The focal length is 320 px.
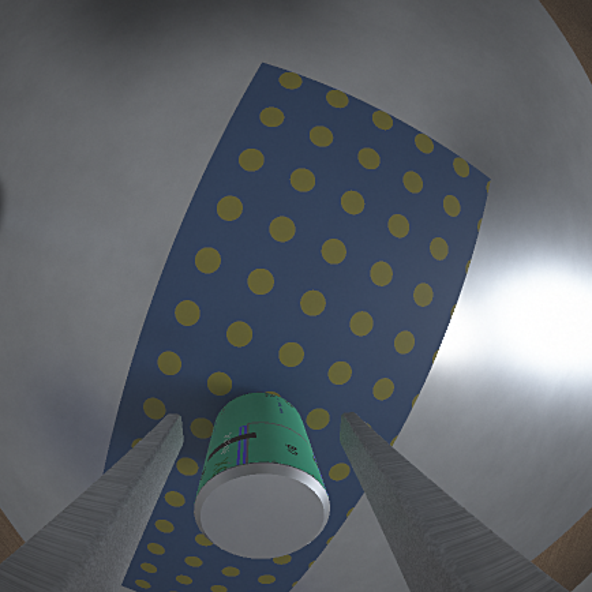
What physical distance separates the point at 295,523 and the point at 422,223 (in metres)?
0.241

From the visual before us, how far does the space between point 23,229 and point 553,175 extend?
569 millimetres

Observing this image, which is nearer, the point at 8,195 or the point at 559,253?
the point at 8,195

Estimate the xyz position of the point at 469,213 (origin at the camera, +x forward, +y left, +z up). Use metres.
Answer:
(0.261, -0.164, 0.078)

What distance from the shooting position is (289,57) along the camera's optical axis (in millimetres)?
233

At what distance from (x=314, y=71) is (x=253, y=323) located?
229 mm

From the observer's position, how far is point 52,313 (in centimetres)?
21.6

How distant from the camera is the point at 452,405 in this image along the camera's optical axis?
0.884 ft

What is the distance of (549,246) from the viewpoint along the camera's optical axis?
280 millimetres

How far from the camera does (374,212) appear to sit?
0.814 feet

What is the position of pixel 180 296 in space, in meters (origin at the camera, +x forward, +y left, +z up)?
(0.231, 0.088, 0.000)

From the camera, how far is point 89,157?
0.214 metres

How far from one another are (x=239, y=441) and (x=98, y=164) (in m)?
0.243

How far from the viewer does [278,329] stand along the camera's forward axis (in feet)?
0.795

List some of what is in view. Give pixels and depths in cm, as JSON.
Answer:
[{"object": "can", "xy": [261, 480], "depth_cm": 13.4}]

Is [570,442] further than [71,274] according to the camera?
Yes

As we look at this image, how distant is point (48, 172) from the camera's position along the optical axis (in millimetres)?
208
